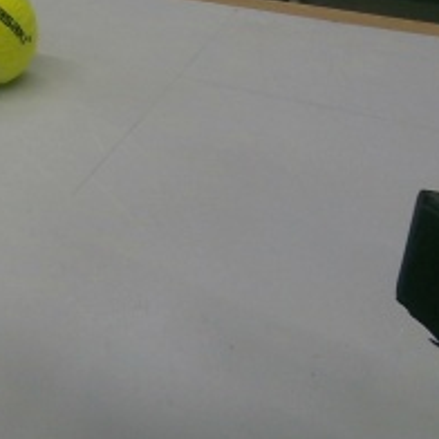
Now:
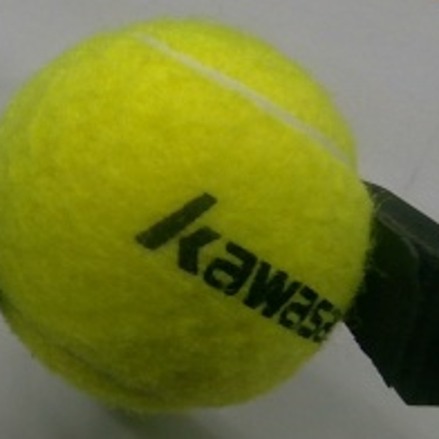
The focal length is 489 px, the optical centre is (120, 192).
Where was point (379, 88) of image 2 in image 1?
[131, 67]
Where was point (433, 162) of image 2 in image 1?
[157, 110]
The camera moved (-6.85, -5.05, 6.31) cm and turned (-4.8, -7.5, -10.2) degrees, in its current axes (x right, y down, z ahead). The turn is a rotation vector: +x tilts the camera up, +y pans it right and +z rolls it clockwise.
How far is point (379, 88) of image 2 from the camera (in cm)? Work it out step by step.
Same point in image 1: (131, 67)
Lens distortion: small
Corrected for the turn = (131, 67) rotated by (4.8, 7.5, 10.2) degrees = (223, 30)
Parallax in x = 223 - 379 = -156 px
Pixels from centre = 223 - 120 = 103 px
Depth = (focal length × move right - pixels from centre × move ahead) / parallax = (489 × (-6.85) - 103 × 6.31) / (-156) = (-3349.65 - 649.93) / (-156) = -3999.58 / (-156) = 25.6 cm
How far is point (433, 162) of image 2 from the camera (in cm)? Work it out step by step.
Same point in image 1: (157, 110)
Lens distortion: small
Corrected for the turn = (157, 110) rotated by (4.8, 7.5, 10.2) degrees = (242, 79)
Parallax in x = 242 - 433 = -191 px
Pixels from centre = 242 - 120 = 122 px
Depth = (focal length × move right - pixels from centre × move ahead) / parallax = (489 × (-6.85) - 122 × 6.31) / (-191) = (-3349.65 - 769.82) / (-191) = -4119.47 / (-191) = 21.6 cm
